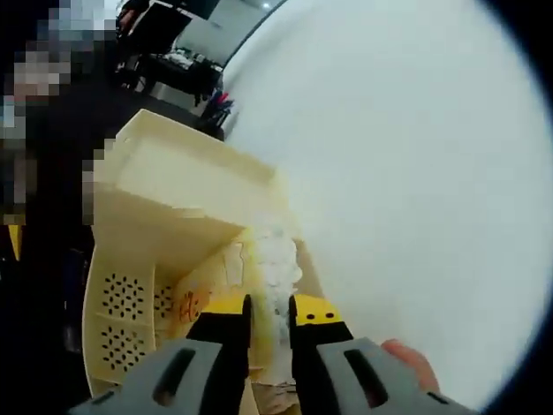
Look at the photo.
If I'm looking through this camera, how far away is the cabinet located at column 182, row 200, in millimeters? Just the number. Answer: 131
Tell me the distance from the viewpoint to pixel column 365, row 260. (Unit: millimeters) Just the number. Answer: 147
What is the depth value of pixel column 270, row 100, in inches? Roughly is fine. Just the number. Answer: 16
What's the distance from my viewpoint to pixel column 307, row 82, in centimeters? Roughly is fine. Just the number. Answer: 30
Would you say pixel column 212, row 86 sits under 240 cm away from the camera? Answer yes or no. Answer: yes
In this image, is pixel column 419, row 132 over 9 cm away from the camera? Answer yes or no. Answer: yes
